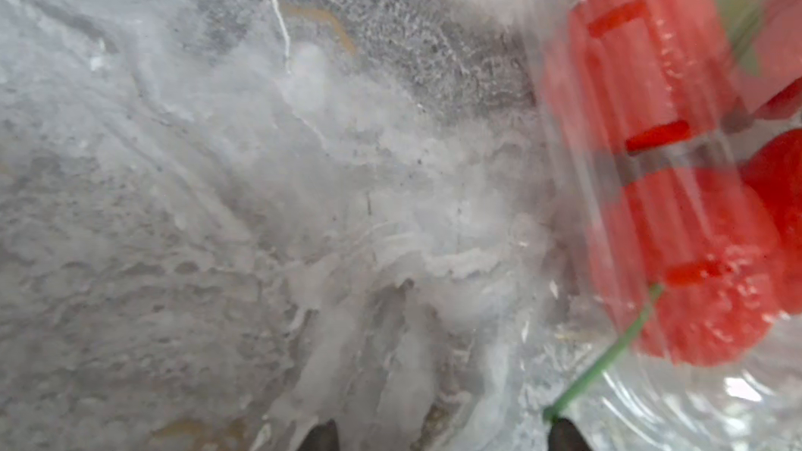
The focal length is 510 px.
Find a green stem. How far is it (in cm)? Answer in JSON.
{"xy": [614, 350], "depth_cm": 12.0}
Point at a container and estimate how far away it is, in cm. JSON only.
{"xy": [705, 6], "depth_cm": 10.8}
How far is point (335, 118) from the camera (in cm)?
11.8
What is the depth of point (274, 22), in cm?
11.8
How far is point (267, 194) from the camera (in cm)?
11.1
